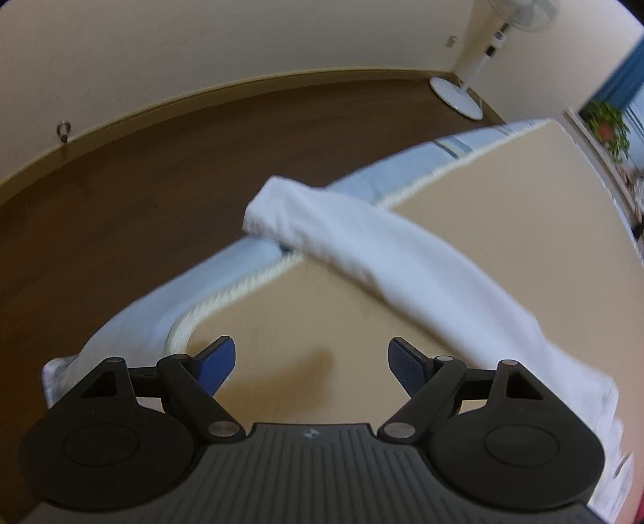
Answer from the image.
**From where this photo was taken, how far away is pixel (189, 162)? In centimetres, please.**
105.7

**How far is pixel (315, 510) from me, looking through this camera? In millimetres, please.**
42

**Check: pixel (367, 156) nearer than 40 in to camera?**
No

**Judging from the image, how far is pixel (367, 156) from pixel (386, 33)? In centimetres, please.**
75.6

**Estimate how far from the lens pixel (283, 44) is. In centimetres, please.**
102.5

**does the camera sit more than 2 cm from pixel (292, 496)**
Yes

